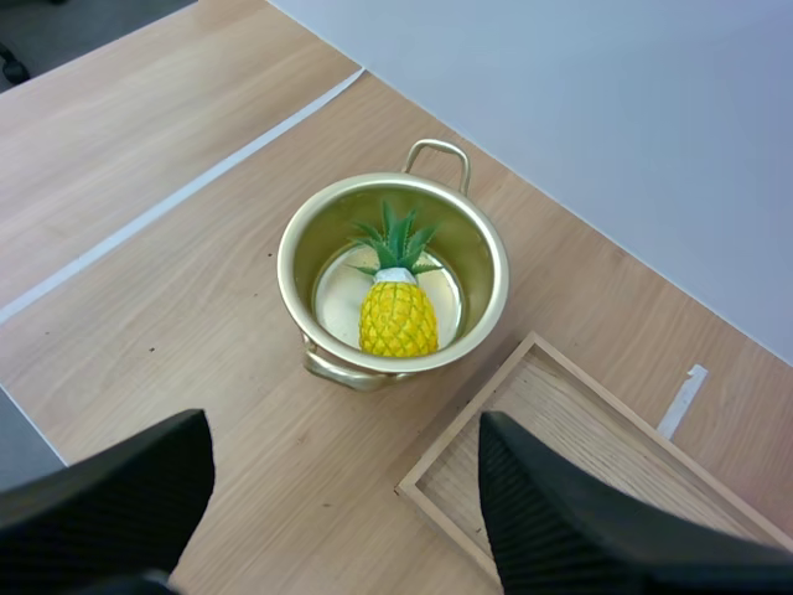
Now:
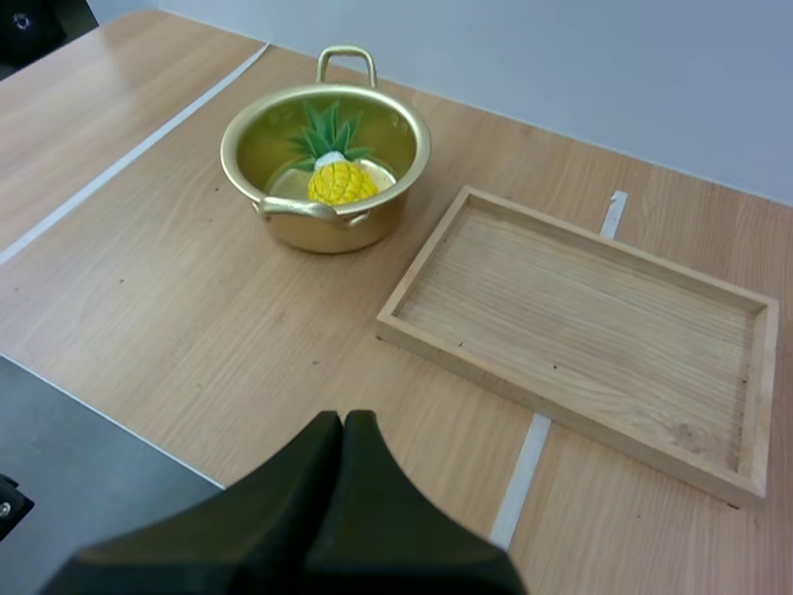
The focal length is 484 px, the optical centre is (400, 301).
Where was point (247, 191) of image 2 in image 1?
[296, 315]
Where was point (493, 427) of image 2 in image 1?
out of view
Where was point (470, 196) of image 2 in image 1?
[534, 346]
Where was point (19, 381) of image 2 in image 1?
[33, 446]
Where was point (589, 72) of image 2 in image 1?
[710, 230]
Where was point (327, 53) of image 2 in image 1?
[421, 144]
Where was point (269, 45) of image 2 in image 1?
[364, 71]
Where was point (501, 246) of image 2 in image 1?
[552, 412]
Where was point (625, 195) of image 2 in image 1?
[704, 372]
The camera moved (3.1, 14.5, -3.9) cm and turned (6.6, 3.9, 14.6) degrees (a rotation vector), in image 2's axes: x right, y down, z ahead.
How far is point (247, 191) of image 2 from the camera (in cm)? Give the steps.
In image 1: (296, 315)
Lens distortion: small
Without the rotation = (296, 315) rotated by (-6.6, -3.9, -14.6) degrees = (274, 402)
Shift in y = 402 - 191 = 211 px
Pixels from centre = 402 - 301 = 101 px
Depth = (focal length · move down - pixels from centre · move ahead) / shift = (484 · 14.5 - 101 · (-3.9)) / 211 = (7018 - (-393.9)) / 211 = 7411.9 / 211 = 35.1 cm
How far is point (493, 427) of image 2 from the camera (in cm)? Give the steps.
In image 1: out of view, so can't triangulate
Depth by eye ≈ 32.7 cm
